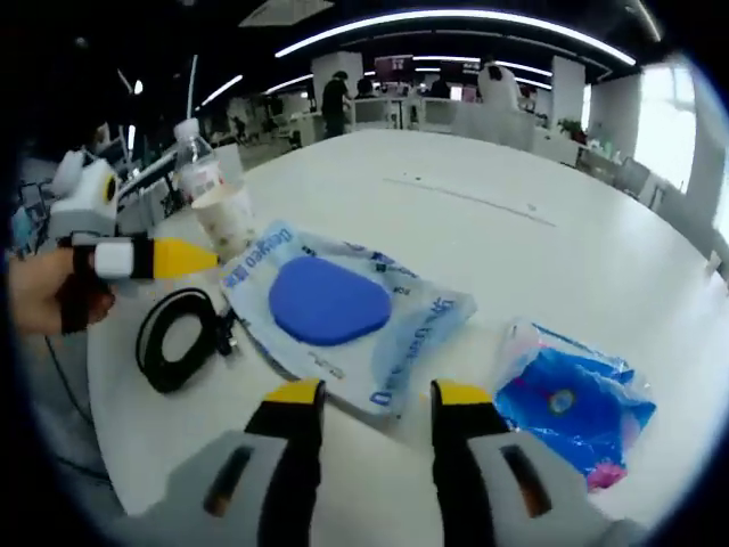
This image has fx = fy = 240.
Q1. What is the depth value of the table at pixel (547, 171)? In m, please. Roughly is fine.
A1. 0.49 meters.

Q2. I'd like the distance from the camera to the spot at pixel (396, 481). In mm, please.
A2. 93 millimeters.

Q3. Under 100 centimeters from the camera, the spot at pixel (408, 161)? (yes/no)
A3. Yes.

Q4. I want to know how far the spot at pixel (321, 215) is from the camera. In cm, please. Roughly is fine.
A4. 31 centimeters.

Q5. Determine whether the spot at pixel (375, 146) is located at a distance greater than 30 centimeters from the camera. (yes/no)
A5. Yes.

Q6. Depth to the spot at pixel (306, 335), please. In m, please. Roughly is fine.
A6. 0.15 meters.

